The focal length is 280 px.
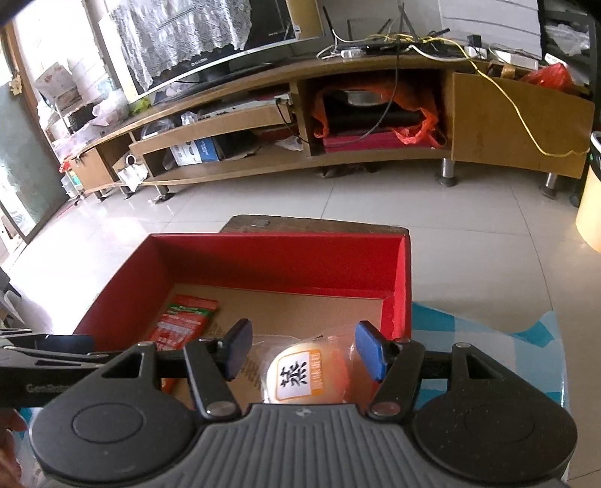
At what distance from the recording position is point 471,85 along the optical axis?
17.92 inches

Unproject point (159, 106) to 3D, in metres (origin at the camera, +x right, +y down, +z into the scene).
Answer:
(-0.593, -0.640, 0.920)

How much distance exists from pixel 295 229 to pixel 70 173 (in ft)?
6.985

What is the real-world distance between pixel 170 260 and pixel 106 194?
5.465 ft

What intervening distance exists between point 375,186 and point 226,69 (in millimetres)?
726

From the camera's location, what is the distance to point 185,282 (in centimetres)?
32.2

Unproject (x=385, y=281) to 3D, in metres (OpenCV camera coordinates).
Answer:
(0.076, 0.019, 0.249)

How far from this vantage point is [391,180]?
2.685 ft

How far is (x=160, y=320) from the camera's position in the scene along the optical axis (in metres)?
0.272

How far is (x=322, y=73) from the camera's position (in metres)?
0.585

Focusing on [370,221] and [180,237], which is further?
[370,221]

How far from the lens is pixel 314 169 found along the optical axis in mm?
943

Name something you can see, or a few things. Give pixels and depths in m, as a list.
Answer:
- box wall (285, 259): 0.261 m

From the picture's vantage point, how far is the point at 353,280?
25.7 centimetres

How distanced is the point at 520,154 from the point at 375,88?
423 millimetres

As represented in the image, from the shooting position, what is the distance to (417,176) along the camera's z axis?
808 millimetres

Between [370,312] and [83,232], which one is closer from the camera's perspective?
[370,312]

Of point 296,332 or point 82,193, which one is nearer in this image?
point 296,332
